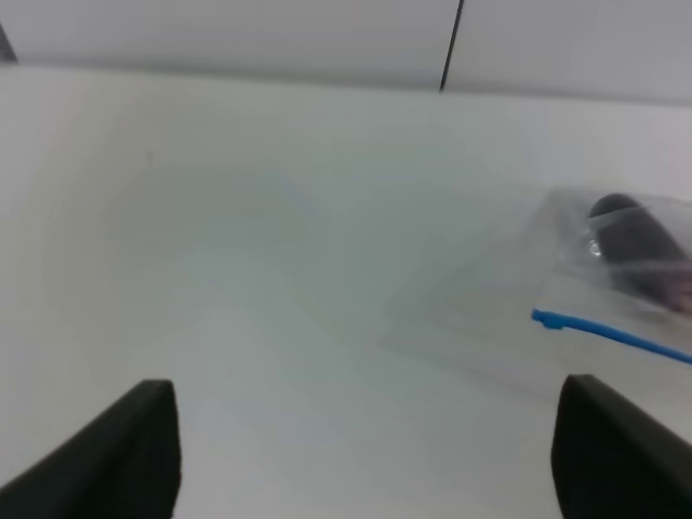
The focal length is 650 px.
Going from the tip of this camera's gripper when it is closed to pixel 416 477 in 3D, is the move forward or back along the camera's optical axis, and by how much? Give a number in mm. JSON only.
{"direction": "forward", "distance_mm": 245}

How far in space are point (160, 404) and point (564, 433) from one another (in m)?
0.072

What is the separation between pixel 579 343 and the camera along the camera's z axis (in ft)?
1.386

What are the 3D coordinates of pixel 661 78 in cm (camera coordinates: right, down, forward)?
(27.5, -16.5, 58.9)

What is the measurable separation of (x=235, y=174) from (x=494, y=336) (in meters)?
0.229

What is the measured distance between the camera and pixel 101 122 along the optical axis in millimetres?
534

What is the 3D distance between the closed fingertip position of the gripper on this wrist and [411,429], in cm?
27.0

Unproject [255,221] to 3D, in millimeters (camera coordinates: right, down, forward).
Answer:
(-70, -31, 474)

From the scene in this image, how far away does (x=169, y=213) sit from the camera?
0.475 m

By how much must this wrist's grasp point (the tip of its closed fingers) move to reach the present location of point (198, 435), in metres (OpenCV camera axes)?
(-0.091, 0.068, 0.253)

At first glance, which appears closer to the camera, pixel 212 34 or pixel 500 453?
pixel 500 453

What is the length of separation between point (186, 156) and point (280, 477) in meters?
0.266

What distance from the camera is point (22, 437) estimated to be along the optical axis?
37.3cm

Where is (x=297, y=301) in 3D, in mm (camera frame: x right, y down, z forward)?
(-36, 25, 432)

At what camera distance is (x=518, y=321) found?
1.415 ft

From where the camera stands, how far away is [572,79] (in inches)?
23.51

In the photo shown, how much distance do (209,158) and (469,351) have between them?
251 mm

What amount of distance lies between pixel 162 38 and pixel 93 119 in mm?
103

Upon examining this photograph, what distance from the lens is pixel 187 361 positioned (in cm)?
40.3

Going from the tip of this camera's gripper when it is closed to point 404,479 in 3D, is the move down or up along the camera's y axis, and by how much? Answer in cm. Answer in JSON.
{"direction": "down", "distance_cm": 9.0}

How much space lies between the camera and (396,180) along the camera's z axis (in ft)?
1.662

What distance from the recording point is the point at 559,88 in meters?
0.607

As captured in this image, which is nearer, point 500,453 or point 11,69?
point 500,453

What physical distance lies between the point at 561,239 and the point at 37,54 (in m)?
0.488

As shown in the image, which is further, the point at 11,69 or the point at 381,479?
the point at 11,69
